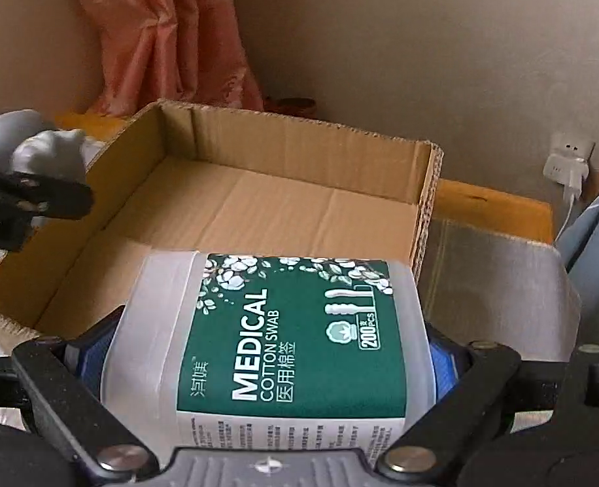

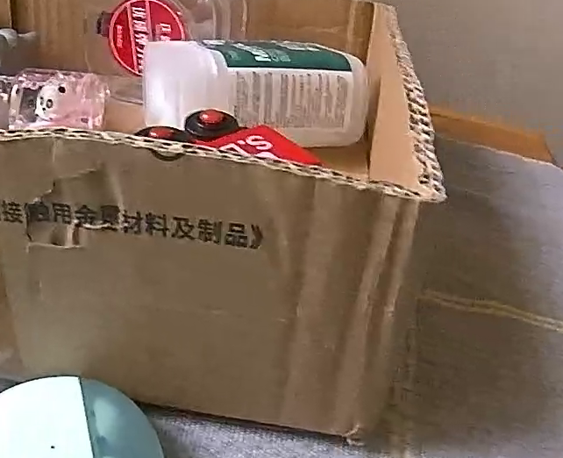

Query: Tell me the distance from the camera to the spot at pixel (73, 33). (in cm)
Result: 35.9 cm
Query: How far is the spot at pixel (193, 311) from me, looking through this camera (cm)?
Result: 14.7 cm
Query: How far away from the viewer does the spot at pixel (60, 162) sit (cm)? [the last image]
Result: 13.1 cm
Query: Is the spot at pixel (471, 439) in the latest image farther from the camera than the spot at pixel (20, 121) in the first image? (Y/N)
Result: N
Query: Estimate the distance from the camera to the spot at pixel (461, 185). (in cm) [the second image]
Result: 32.2 cm
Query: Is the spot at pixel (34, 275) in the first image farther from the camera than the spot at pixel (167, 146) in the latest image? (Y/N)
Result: Y
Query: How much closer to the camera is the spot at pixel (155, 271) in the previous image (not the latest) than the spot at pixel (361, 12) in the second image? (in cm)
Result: 22.9 cm
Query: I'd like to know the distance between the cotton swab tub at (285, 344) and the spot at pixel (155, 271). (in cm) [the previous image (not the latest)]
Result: 3.7 cm
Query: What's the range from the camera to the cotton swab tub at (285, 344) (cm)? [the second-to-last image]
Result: 10.5 cm
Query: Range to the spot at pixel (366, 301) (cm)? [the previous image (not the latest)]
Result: 11.3 cm
